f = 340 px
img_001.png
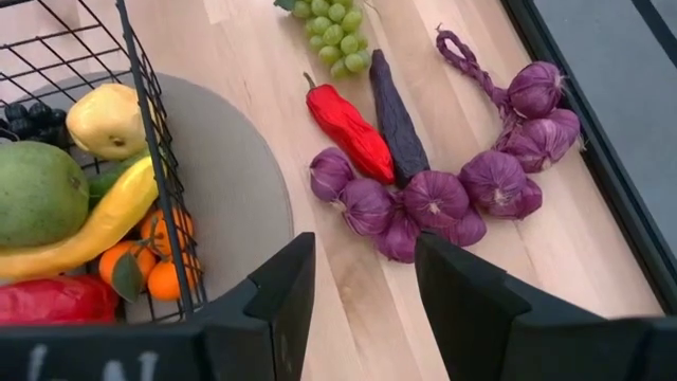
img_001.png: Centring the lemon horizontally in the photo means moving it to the right.
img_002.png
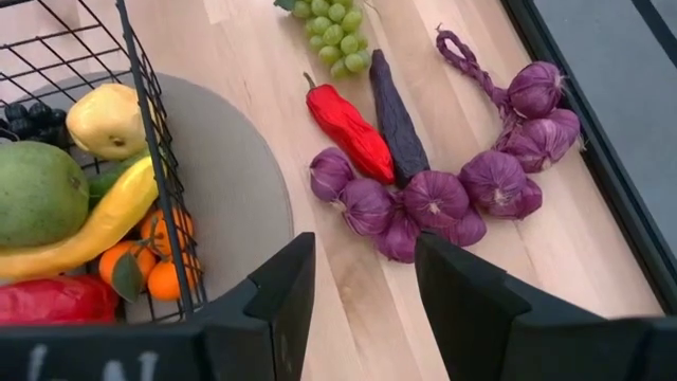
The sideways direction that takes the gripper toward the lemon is left.
